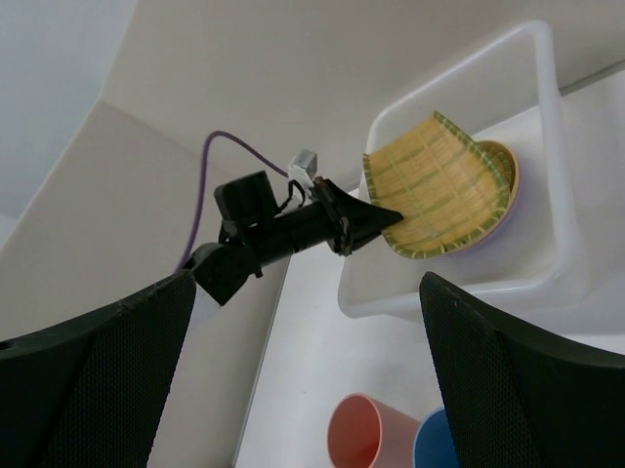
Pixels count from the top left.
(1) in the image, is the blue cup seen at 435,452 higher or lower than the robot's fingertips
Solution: lower
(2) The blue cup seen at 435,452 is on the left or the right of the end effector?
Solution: right
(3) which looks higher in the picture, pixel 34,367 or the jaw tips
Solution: the jaw tips
